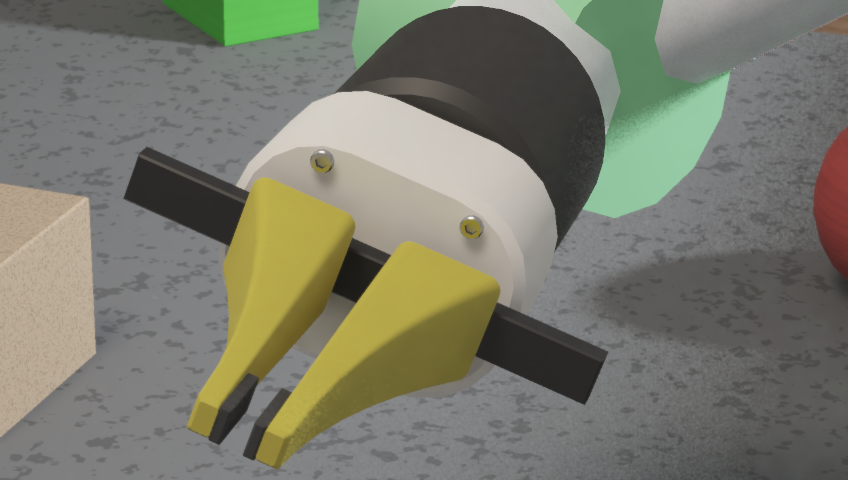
The distance from the camera to the point at (23,395) comes out to 1009 mm.
Taking depth into account, the point at (606,264) and the point at (349,474) are 185 mm apart.
The camera is separated from the point at (349,474) by 977 mm.
In camera coordinates, the point at (606,264) has a depth of 1126 mm.
Measured from the camera, the point at (488,43) is 710 mm away.
The distance from the camera to the point at (779,272) comes out to 1120 mm.
